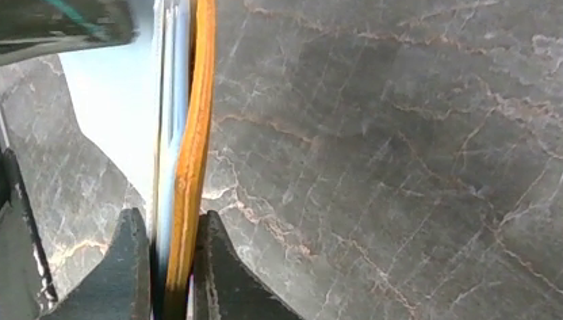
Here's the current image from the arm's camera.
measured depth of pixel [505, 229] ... 18.5 cm.
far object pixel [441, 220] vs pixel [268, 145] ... Pixel [268, 145].
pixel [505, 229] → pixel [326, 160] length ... 7.3 cm.
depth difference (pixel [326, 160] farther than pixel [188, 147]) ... 13.1 cm.
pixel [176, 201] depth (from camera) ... 10.5 cm.
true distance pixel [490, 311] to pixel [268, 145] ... 11.4 cm.
